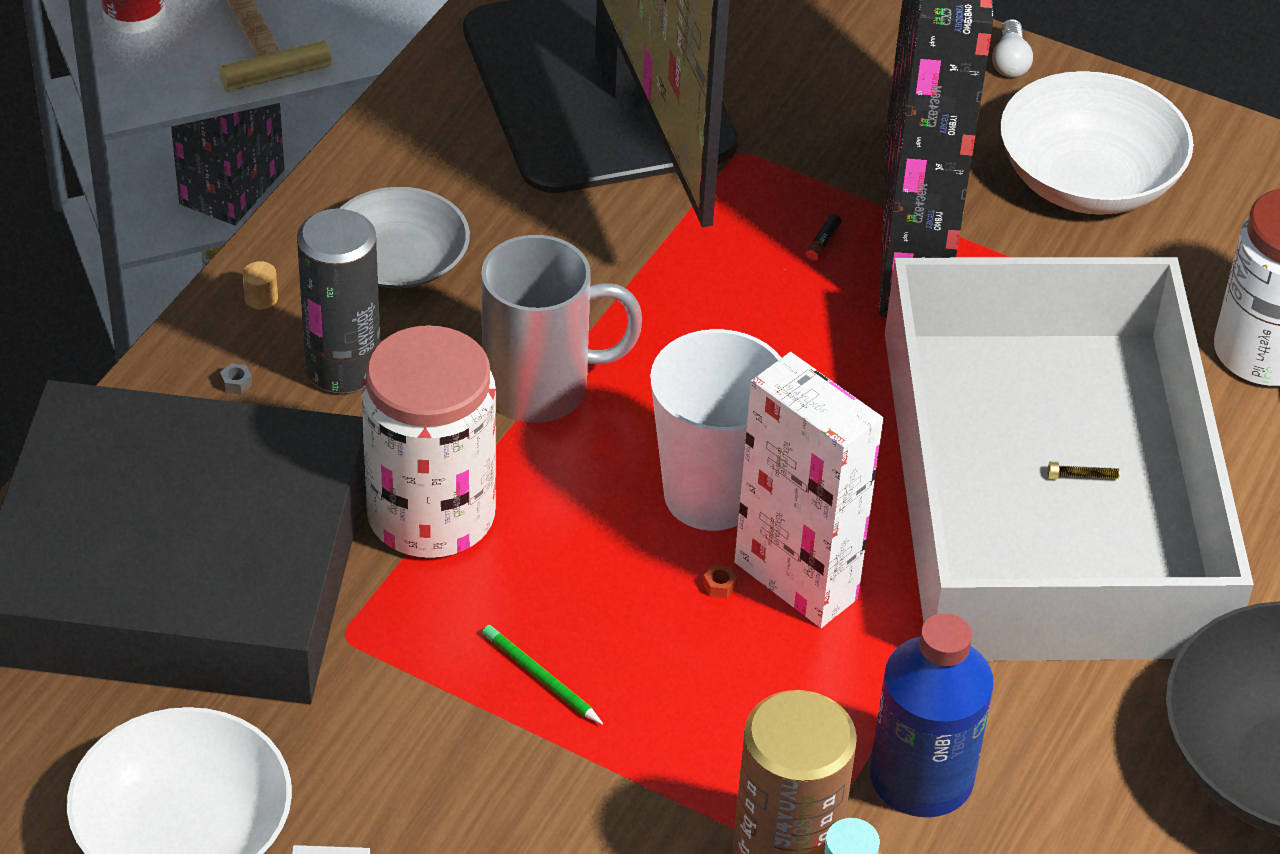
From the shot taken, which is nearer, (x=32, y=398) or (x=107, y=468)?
(x=107, y=468)

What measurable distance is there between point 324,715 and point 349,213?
34.9cm

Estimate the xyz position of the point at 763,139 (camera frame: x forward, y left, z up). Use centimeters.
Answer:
(229.4, -9.4, 22.0)

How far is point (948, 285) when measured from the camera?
2114 millimetres

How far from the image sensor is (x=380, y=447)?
6.326 ft

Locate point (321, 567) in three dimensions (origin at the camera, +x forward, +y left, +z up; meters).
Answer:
(1.916, 0.203, -0.090)

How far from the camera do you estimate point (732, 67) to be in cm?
235.0

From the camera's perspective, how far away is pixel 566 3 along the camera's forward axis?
7.811 feet

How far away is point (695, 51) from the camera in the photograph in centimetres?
201.9

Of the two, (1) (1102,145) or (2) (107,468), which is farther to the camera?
(1) (1102,145)

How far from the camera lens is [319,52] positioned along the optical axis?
9.956 ft

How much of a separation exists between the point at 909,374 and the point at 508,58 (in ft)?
1.586

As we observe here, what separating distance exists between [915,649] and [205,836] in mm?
448

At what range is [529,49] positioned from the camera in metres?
2.341

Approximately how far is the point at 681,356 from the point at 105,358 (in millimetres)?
1418

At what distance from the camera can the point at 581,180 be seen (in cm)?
224.1

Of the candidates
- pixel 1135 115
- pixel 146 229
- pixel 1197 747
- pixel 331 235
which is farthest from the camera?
pixel 146 229

